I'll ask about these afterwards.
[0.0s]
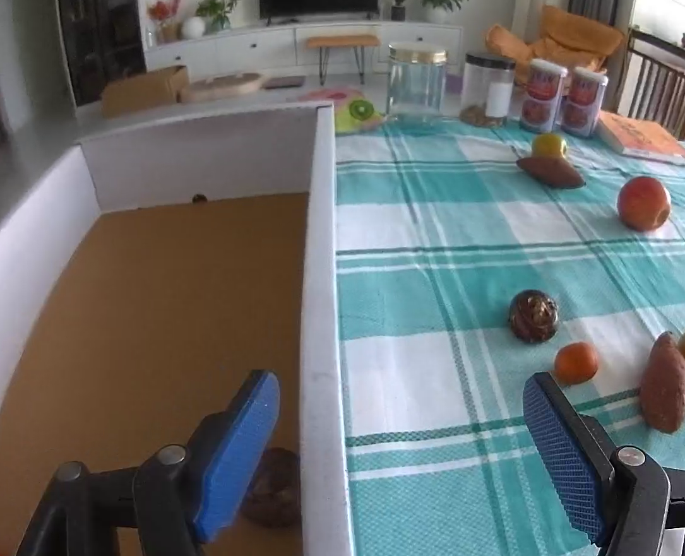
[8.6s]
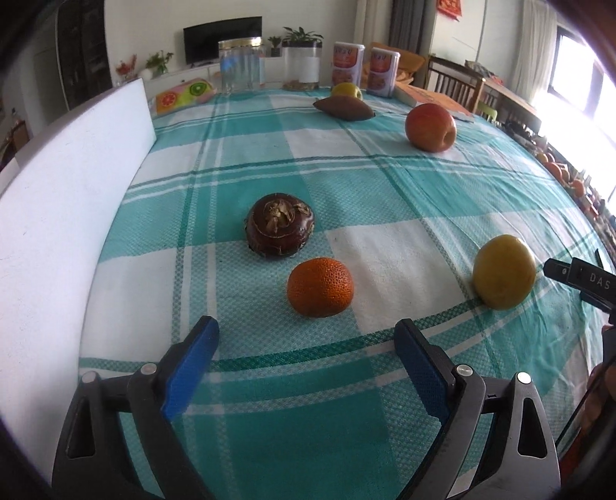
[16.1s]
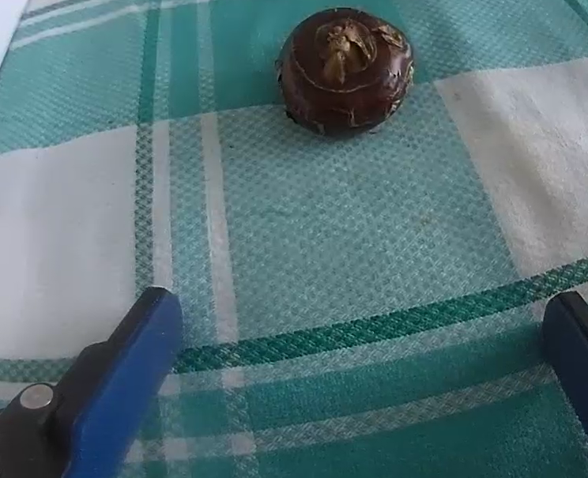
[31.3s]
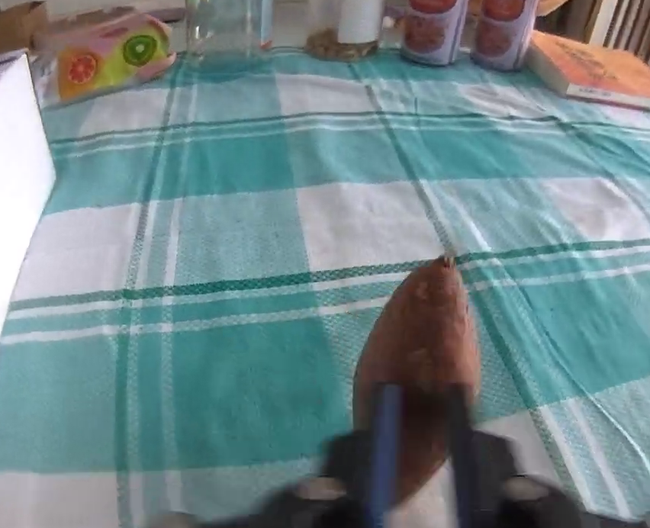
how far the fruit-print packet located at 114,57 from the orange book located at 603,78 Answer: 52.4cm
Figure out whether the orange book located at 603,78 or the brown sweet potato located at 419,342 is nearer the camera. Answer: the brown sweet potato
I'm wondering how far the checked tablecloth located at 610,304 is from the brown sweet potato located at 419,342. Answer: 18.6cm
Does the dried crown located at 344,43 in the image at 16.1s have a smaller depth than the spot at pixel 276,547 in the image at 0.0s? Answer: yes
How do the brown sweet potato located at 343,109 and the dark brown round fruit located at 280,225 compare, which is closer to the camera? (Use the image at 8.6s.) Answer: the dark brown round fruit
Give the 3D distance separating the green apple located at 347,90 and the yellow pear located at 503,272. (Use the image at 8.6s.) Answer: 33.6cm
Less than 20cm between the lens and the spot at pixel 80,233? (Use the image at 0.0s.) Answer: no
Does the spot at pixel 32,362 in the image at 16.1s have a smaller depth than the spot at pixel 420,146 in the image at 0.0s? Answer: yes
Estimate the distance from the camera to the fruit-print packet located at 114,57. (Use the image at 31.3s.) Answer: 38.8cm
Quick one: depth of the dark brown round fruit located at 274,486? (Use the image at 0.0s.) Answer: 16.9cm
